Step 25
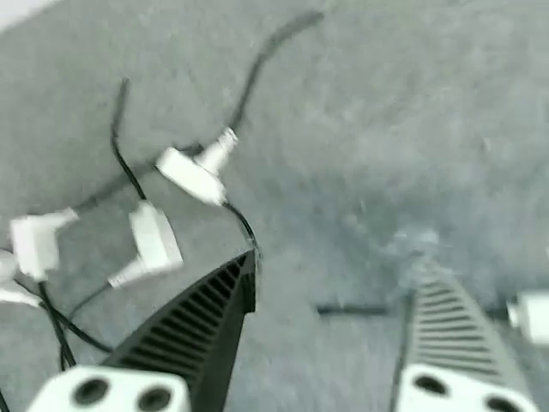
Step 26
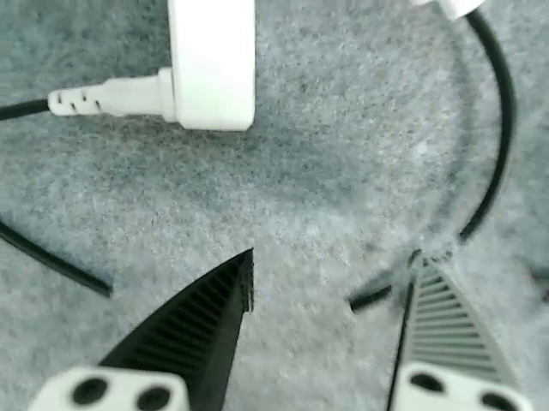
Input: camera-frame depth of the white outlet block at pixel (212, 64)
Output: 9.7 centimetres
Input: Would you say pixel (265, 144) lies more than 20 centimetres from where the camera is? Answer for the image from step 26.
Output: No
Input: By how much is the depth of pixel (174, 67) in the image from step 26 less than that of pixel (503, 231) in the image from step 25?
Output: 16.8 centimetres
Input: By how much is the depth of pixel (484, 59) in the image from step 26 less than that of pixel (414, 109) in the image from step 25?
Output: 16.8 centimetres
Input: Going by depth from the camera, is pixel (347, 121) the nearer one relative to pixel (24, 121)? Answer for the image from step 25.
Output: Yes
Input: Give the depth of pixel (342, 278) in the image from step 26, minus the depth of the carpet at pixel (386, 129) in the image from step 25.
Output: -14.0 centimetres
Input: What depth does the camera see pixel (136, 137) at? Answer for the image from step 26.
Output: 13.2 centimetres
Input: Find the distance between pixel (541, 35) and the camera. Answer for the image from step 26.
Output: 11.5 centimetres
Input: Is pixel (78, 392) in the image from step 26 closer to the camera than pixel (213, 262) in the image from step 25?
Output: Yes
